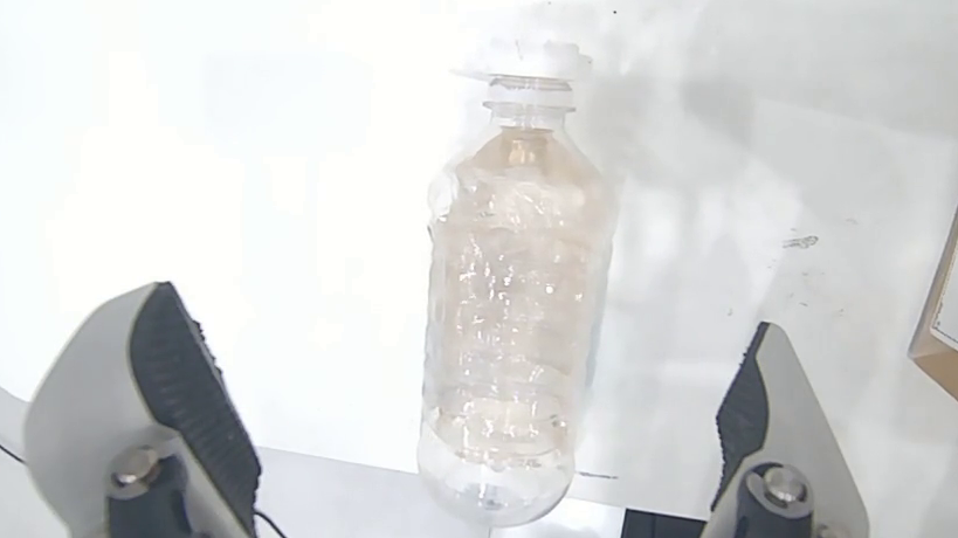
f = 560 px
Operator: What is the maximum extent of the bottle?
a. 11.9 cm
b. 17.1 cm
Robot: b
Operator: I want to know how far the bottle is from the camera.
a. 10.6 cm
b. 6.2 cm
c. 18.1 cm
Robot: c
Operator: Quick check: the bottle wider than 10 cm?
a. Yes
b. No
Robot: b
